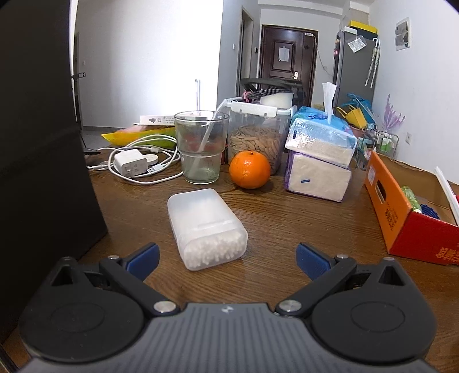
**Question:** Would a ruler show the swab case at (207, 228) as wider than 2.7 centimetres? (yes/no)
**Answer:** yes

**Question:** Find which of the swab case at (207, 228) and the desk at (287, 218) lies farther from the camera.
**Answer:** desk

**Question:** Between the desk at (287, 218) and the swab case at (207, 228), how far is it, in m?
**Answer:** 0.127

